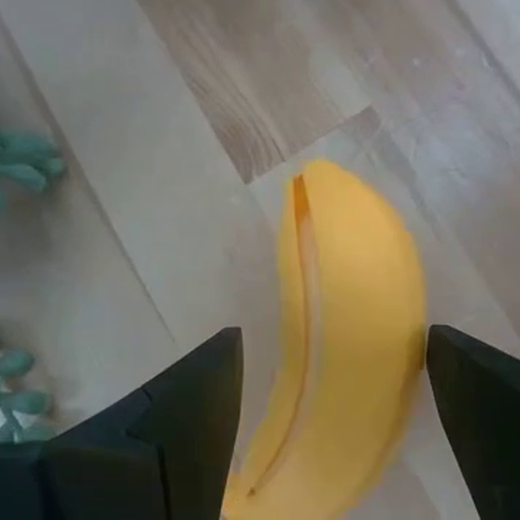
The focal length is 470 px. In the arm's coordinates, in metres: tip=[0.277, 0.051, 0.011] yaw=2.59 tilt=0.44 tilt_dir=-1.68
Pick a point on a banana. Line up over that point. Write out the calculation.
Banana: at (331, 340)
Going straight down, the gripper lands at: (337, 340)
Offset right in the image ≈ -0.001 m
Offset up in the image ≈ 0.000 m
Image right, in the arm's axes = (cos(yaw), sin(yaw)) = (cos(2.59), sin(2.59)) = (-0.852, 0.524)
Image up, in the arm's axes = (-sin(yaw), cos(yaw)) = (-0.524, -0.852)
Move = offset right · image right + offset up · image up = -0.001 · (-0.852, 0.524) + 0.000 · (-0.524, -0.852) = (0.001, -0.001) m
Target = tip + move = (0.277, 0.051) + (0.001, -0.001) = (0.278, 0.050) m
Distance to move = √(0.001² + (-0.001)²) = 0.001 m
Lined up already (within 0.02 m)? 0.001 < 0.02, so yes
